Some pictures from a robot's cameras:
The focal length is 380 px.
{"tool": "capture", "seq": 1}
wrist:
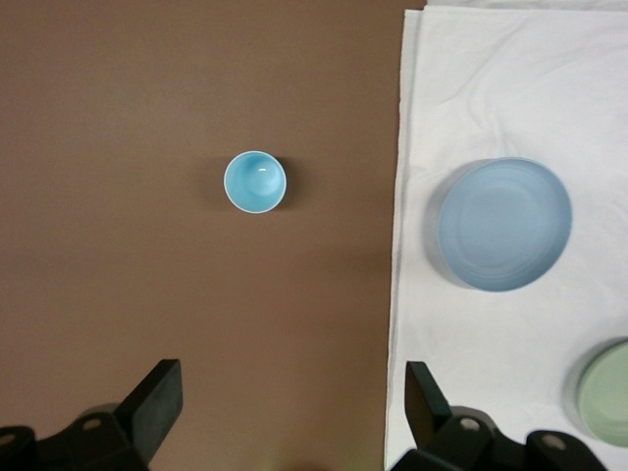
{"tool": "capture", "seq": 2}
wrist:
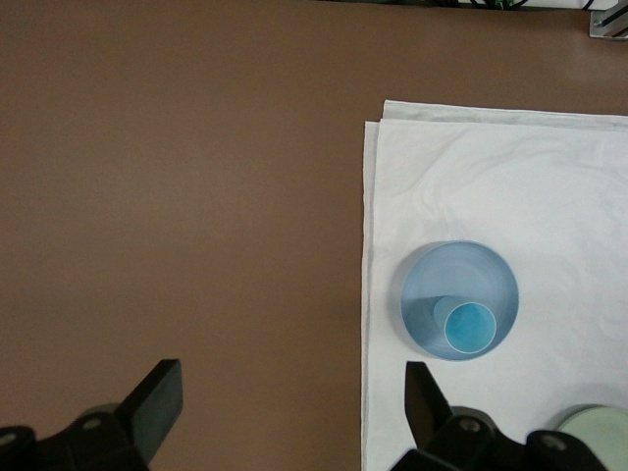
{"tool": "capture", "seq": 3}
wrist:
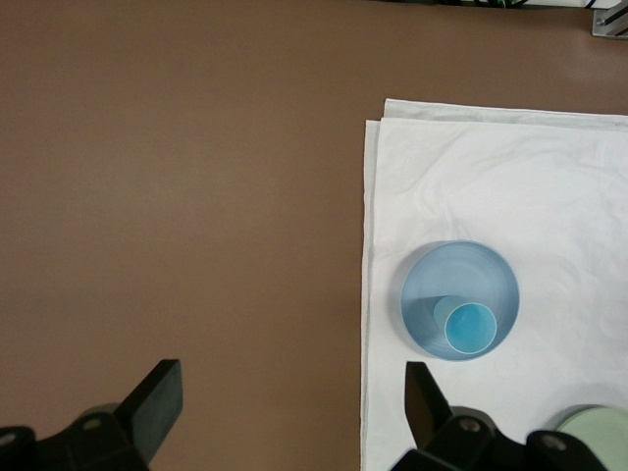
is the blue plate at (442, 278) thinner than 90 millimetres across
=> No.
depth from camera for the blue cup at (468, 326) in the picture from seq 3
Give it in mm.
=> 589 millimetres.
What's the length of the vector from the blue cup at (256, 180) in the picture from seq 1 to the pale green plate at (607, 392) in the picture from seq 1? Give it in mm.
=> 674 millimetres.
